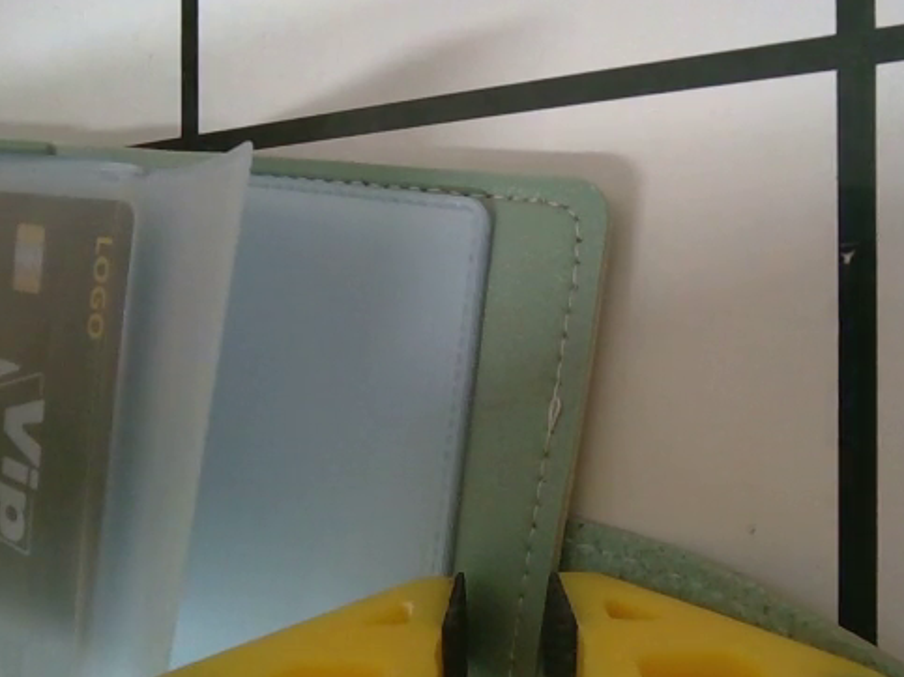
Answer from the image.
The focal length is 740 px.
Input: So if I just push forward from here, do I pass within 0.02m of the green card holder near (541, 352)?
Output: No.
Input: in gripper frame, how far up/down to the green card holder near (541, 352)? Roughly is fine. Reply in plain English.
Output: In the gripper's own frame, the vertical correction needed to align with the green card holder near (541, 352) is 0.03m up.
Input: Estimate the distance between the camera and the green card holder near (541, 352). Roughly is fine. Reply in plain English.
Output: The camera depth at the green card holder near (541, 352) is 0.09m.
